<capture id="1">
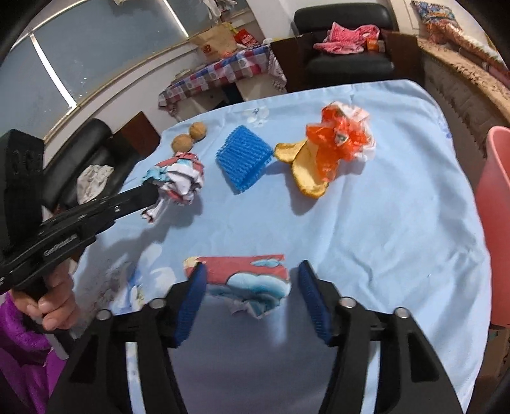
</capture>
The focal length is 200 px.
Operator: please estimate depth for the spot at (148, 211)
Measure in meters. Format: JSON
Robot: {"result_m": 0.153}
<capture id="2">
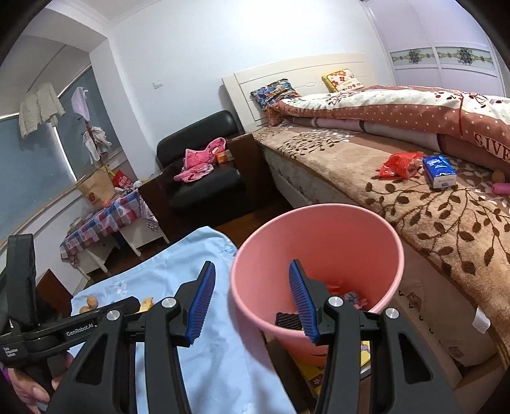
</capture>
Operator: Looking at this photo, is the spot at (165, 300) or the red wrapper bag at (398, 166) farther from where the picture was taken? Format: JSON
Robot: {"result": "red wrapper bag at (398, 166)"}
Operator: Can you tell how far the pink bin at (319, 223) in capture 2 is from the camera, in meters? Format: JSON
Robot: {"result_m": 0.316}
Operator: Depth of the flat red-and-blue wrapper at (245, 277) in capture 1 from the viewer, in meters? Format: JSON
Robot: {"result_m": 0.109}
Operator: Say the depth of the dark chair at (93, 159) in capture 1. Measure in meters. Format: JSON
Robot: {"result_m": 0.988}
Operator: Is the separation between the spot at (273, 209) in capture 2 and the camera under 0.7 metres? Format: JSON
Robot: {"result": false}
